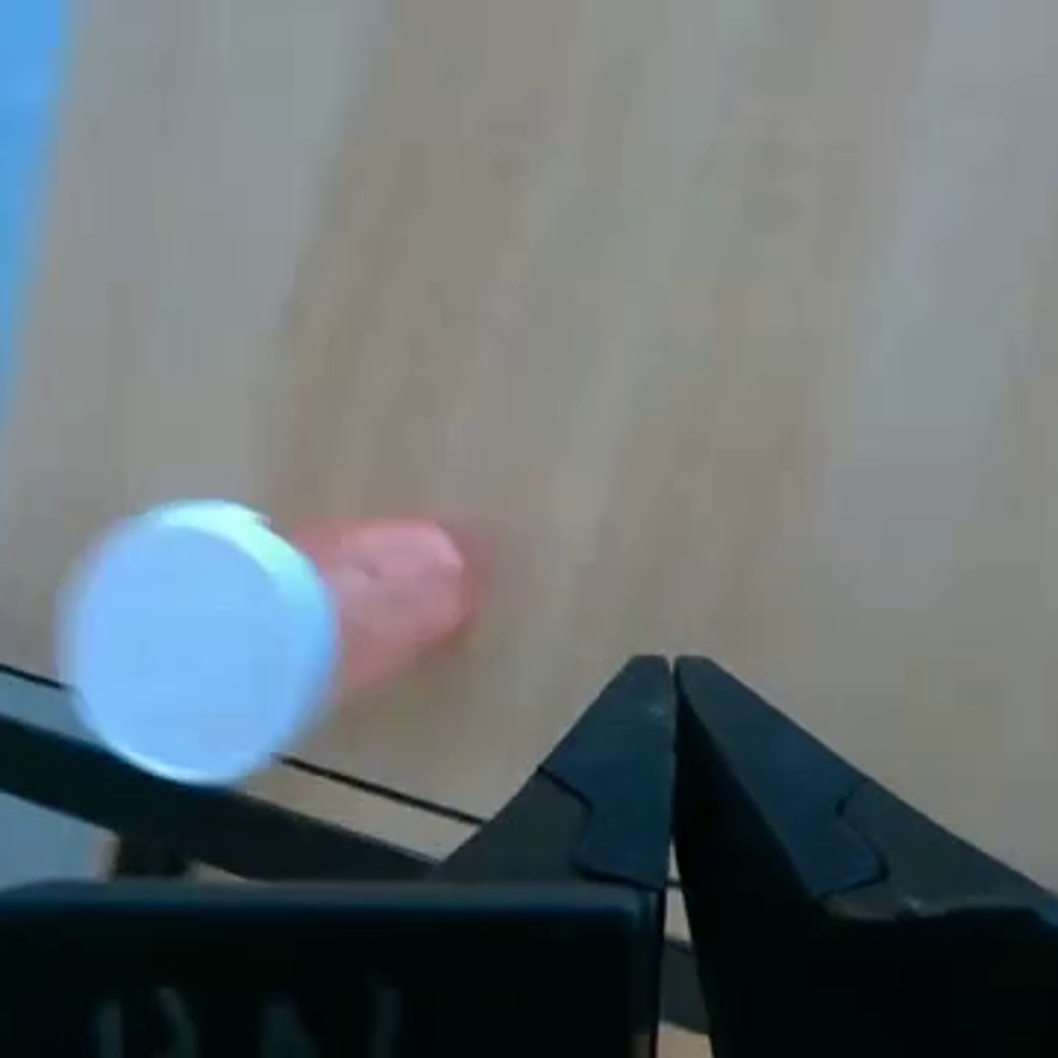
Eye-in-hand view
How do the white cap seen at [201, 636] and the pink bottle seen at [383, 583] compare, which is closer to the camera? The white cap.
